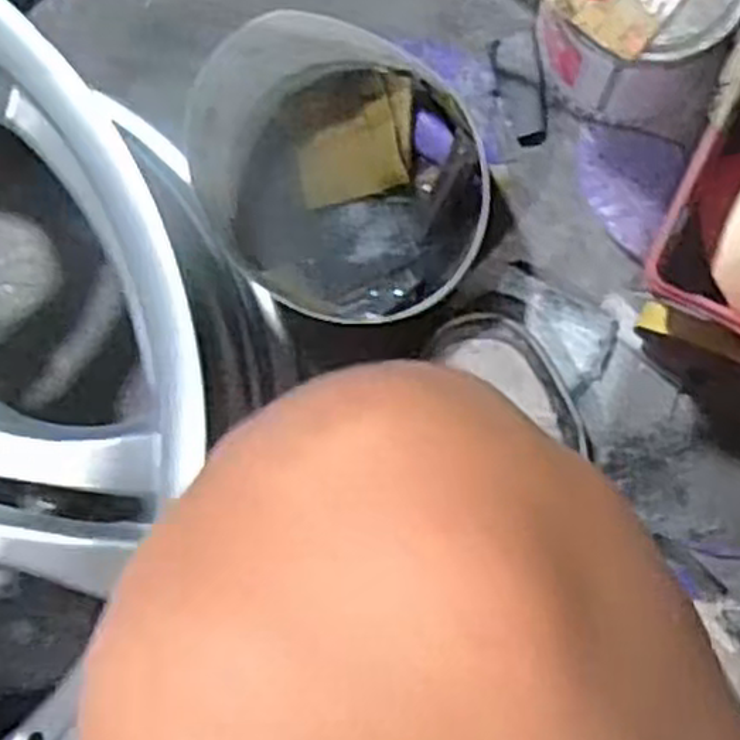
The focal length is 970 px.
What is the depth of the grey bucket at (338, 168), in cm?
55.6
